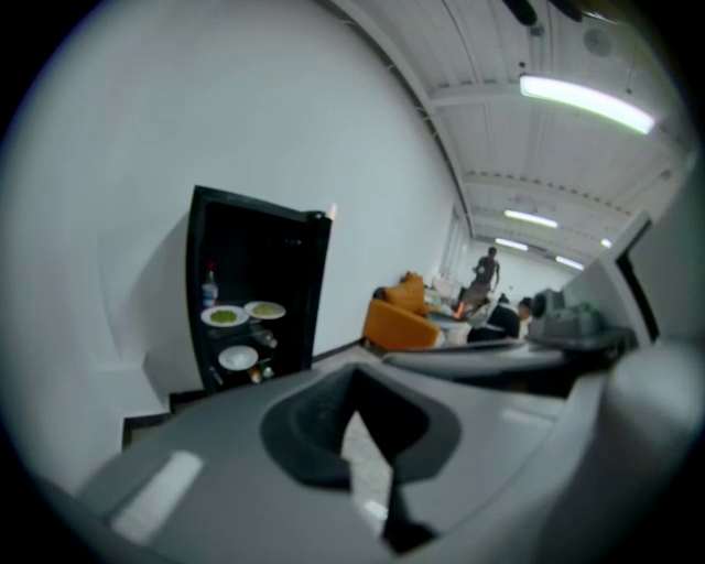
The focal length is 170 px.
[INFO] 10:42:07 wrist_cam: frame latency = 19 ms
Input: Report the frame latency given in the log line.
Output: 19 ms
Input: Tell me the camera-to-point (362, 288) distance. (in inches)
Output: Point (362, 288) sits about 56.0 inches away.
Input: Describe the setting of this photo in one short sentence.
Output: It is a long indoor room with white walls, a white ceiling and strip lights.
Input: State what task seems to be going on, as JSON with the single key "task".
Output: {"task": "putting items into or taking items out of an open fridge"}
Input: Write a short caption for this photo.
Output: Open black fridge beside a white wall
